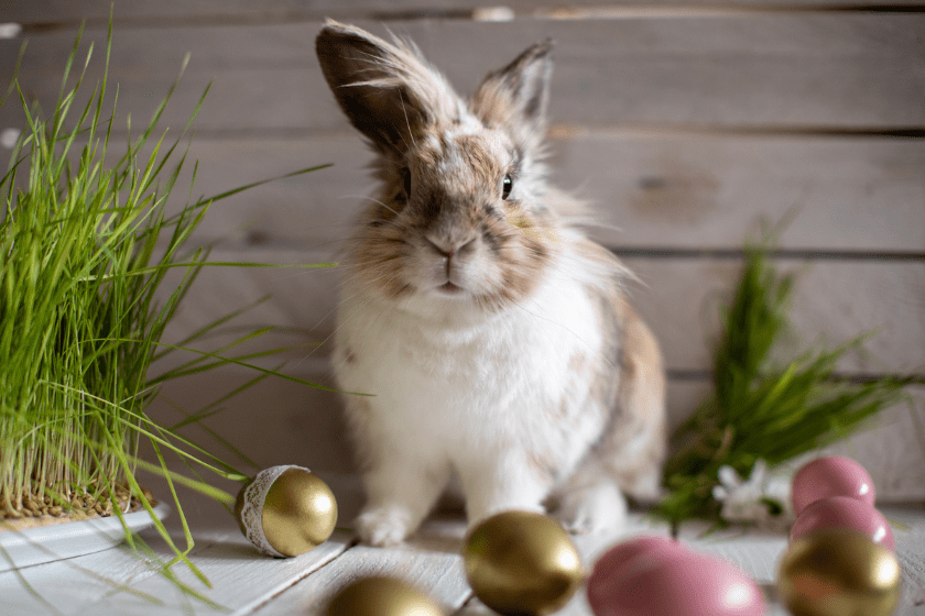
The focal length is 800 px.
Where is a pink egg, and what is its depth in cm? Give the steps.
Position in the image: (844, 519)
Opposite edges: (797, 515), (889, 525)
Size in the image = √((889 − 797)² + (525 − 515)²) = 93 px
Physical size ≈ 4.5 cm
Distance = focal length × physical size ÷ size in the image = 800 × 4.5 ÷ 93 = 38.7 cm
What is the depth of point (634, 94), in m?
0.605
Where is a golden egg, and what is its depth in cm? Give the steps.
Position in the image: (286, 510)
Opposite edges: (235, 508), (336, 513)
Size in the image = √((336 − 235)² + (513 − 508)²) = 101 px
Physical size ≈ 5.2 cm
Distance = focal length × physical size ÷ size in the image = 800 × 5.2 ÷ 101 = 41.2 cm
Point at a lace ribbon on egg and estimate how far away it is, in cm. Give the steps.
Position in the image: (258, 507)
Opposite edges: (257, 548), (268, 469)
Size in the image = √((268 − 257)² + (548 − 469)²) = 80 px
Physical size ≈ 4.1 cm
Distance = focal length × physical size ÷ size in the image = 800 × 4.1 ÷ 80 = 41.0 cm
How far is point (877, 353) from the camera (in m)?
0.604
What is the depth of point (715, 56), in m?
0.600
